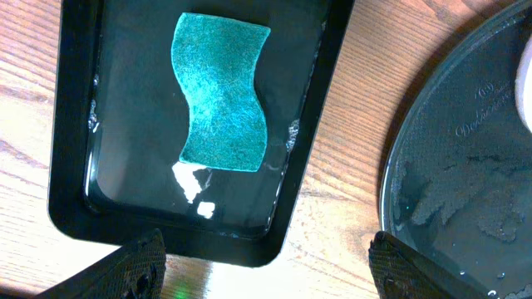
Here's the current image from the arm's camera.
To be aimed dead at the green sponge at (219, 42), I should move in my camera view up.
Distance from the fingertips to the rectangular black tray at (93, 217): 21.1 centimetres.
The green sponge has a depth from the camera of 21.1 centimetres.
